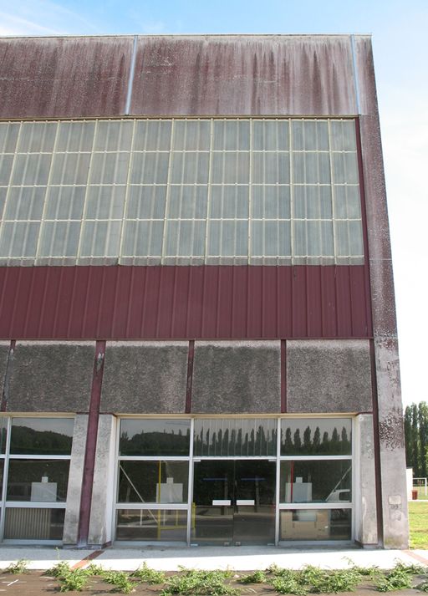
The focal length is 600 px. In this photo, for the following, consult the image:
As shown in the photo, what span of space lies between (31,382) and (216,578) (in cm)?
635

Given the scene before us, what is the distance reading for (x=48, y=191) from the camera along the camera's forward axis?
14773 mm

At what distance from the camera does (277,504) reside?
12.5 metres

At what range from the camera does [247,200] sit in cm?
1442

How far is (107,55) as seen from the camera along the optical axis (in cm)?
1603

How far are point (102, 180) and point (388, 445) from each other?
9015 mm

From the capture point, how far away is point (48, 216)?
14539 mm

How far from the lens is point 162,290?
535 inches

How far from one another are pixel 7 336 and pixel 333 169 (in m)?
8.61

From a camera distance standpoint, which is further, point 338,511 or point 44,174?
point 44,174

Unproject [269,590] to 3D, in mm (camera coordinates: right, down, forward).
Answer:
(786, 4137, 8484)

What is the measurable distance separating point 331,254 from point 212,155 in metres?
3.88

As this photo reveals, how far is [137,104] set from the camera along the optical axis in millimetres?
15375

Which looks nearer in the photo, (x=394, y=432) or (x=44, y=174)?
(x=394, y=432)

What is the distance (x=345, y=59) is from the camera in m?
15.6

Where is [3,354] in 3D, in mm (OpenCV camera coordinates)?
(-4667, 1262, 13320)

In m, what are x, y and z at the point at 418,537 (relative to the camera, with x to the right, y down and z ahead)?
(4.61, 5.41, 13.52)

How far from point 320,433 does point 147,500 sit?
13.0 feet

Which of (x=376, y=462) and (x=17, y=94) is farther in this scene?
(x=17, y=94)

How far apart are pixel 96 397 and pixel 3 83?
894cm

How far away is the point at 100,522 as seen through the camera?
480 inches
